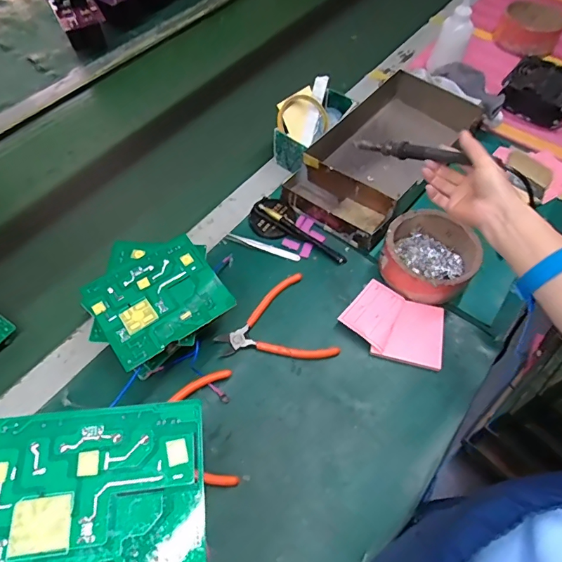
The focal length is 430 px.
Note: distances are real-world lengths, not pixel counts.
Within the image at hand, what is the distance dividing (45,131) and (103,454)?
0.665 m

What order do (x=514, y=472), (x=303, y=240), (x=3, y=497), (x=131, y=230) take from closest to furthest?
(x=3, y=497), (x=303, y=240), (x=131, y=230), (x=514, y=472)

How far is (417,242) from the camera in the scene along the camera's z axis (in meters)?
0.610

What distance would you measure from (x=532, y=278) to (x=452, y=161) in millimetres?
167

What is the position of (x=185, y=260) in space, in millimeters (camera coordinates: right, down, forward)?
(-108, -23, 491)

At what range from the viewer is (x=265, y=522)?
0.437 metres

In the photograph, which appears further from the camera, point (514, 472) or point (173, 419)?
point (514, 472)

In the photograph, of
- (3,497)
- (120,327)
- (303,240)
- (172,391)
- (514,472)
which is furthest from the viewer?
(514,472)

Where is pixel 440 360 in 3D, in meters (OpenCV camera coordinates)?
(0.195, 0.097, 0.528)

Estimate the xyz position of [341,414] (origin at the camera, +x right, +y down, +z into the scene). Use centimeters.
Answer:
(7.0, 15.5, 50.0)

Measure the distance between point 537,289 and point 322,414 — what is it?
262mm

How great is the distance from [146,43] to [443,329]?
31.67 inches

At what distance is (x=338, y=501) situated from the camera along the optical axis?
44.9 centimetres

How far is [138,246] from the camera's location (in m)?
0.527

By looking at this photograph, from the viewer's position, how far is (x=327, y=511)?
0.443 metres

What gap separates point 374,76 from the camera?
2.712 ft

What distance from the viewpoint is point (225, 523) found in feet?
1.432

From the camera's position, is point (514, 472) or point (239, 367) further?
point (514, 472)

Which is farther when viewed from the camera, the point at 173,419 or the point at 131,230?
the point at 131,230

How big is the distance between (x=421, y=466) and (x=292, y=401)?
15.6 centimetres

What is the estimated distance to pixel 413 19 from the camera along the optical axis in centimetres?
96.0

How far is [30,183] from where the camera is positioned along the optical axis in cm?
71.2

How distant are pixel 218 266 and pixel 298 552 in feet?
1.163
